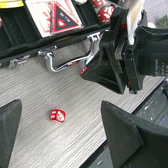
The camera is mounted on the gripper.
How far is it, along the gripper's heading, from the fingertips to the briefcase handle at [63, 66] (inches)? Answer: Around 4 in.
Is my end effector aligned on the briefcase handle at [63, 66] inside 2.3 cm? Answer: No.
